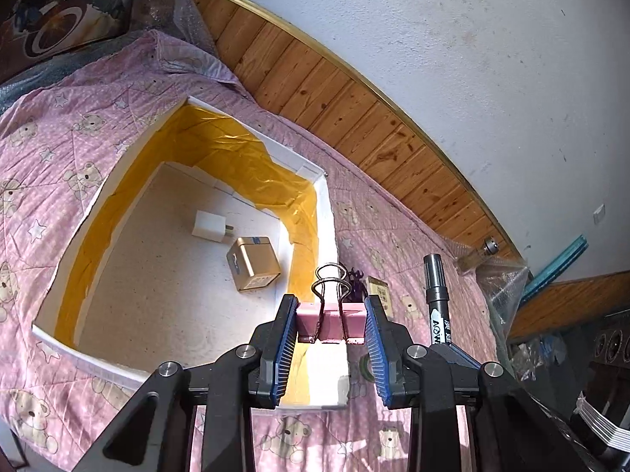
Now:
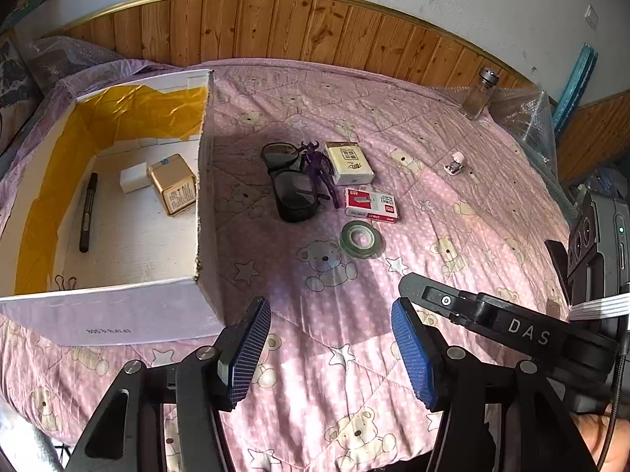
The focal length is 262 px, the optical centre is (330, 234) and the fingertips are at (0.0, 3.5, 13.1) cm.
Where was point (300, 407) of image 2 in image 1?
out of view
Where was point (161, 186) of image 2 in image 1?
[252, 268]
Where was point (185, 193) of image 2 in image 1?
[263, 280]
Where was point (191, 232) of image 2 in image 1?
[254, 317]
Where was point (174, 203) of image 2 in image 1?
[250, 284]
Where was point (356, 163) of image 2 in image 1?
[385, 304]
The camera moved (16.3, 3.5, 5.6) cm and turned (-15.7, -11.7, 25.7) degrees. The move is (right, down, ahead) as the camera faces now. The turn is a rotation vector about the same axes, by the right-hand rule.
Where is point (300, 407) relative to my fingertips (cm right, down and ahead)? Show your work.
Match in image 1: out of view, so can't triangulate
Depth by eye ~ 19.1 cm
Right of the camera ~ -2.6 cm
Down from the camera ~ 15.1 cm
Offset = (right, down, depth) - fingertips = (-2.6, 15.1, 19.1) - (0.0, 3.5, 13.1) = (-2.6, 11.6, 6.0) cm
Would the fingertips close on that exact spot? no
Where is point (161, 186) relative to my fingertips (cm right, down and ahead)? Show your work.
Match in image 1: (252, 268)
Lens distortion: too large to triangulate
Depth by eye ~ 23.9 cm
Right of the camera ~ -18.4 cm
Down from the camera ~ -5.2 cm
Offset = (right, down, depth) - fingertips = (-18.4, -5.2, 23.9) - (0.0, 3.5, 13.1) = (-18.4, -8.7, 10.8) cm
Would the fingertips close on that exact spot? no
